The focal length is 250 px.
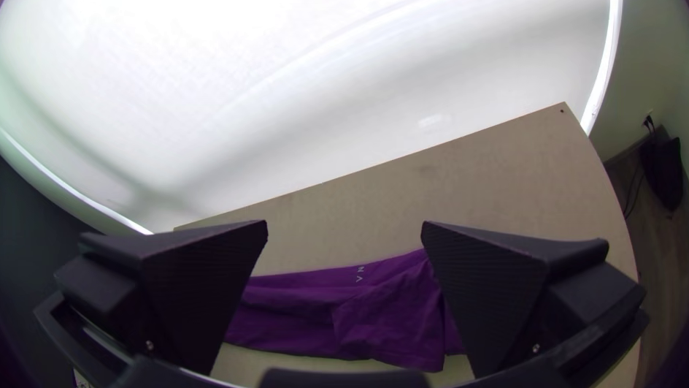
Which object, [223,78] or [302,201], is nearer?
[223,78]

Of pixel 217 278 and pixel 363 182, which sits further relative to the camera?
pixel 363 182

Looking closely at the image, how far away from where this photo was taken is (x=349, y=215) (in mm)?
455

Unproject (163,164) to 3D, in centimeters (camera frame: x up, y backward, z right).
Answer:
(6.4, -55.8, -50.1)

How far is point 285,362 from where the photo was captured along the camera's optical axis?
1.254ft

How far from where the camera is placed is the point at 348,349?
31.6 cm

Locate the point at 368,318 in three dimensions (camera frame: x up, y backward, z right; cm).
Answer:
(-17.3, -31.8, 3.2)

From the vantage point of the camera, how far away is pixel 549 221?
0.27m

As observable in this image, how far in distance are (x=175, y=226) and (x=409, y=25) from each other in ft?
3.69

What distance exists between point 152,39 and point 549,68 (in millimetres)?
764

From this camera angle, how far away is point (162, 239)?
5.7 centimetres

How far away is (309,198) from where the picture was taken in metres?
0.52

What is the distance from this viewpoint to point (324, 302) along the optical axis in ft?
1.19

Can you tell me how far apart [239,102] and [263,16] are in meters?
0.18

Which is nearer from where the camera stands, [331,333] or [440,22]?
[440,22]

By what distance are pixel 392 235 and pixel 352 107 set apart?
0.798 feet

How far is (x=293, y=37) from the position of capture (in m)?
0.32
